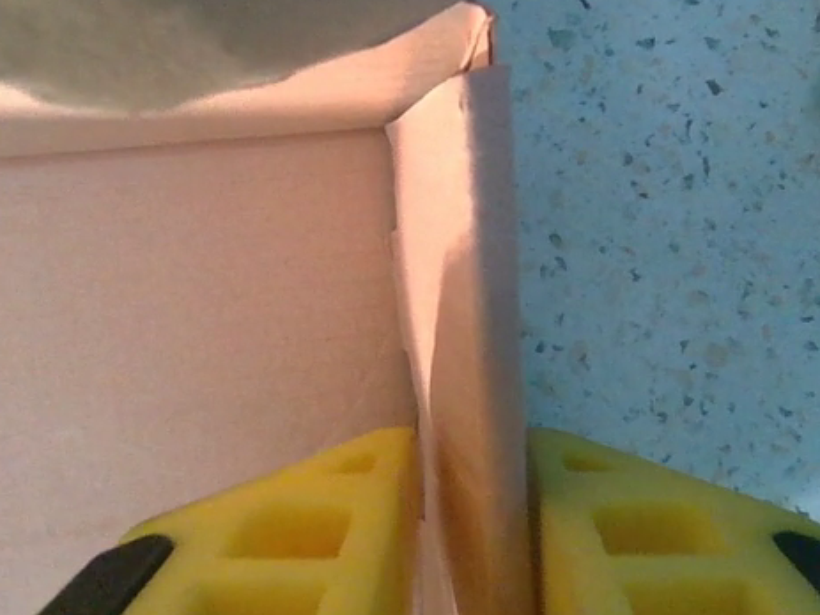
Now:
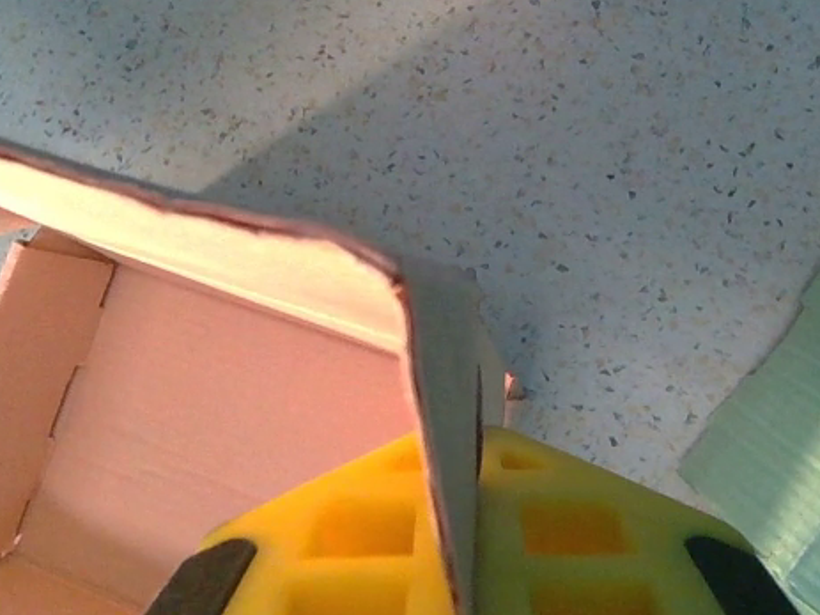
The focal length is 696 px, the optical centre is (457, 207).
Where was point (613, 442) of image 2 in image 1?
[715, 87]
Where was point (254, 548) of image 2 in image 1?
on the gripper
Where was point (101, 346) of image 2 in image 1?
out of view
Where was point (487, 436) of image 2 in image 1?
on the gripper
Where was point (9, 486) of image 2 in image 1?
out of view
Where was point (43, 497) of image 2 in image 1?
out of view
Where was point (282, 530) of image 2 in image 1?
on the gripper
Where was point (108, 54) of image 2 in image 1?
out of view
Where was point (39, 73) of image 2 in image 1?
out of view
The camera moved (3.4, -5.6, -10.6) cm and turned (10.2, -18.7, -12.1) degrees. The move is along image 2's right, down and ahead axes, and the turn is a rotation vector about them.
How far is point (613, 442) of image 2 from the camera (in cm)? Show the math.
In image 1: (715, 87)
Lens distortion: small
Without the rotation = (715, 87) rotated by (-10.2, 18.7, 12.1) degrees = (1027, 296)
Shift in x = 1027 − 613 = 414 px
Pixels from centre = 1027 − 457 = 570 px
Depth = (focal length × move right − pixels from centre × move ahead) ÷ shift = (696 × 3.4 − 570 × (-10.6)) ÷ 414 = (2366.4 − (-6042)) ÷ 414 = 8408.4 ÷ 414 = 20.3 cm
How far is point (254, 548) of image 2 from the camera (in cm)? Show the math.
In image 1: it moves with the camera, so can't triangulate
Depth ≈ 6.2 cm
